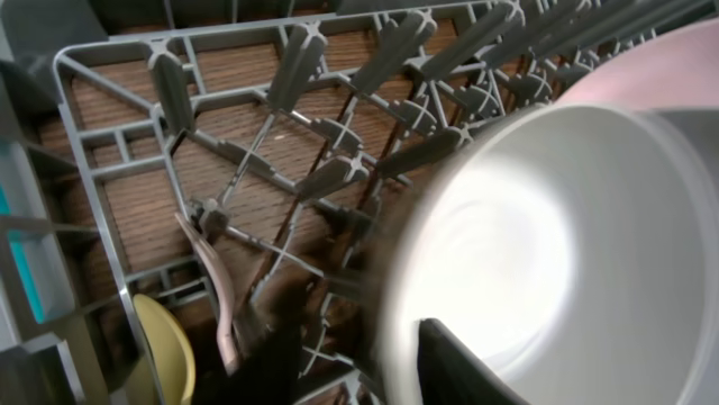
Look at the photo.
Is the surface at (367, 165) less than 0.5 metres out from the lens? True or false? True
Calculate the distance from the surface at (132, 325) to the surface at (621, 37). Tell me briefly. Roughly 0.416 metres in a straight line.
Estimate the distance from the camera to the surface at (621, 37). Tell me briefly. The depth is 0.316 metres.
The surface at (461, 365) or the surface at (592, 41), which one's closer? Tell me briefly. The surface at (461, 365), I think.
Estimate how far from the lens the surface at (545, 51) is. Tell me briefly. It's about 0.277 metres away.
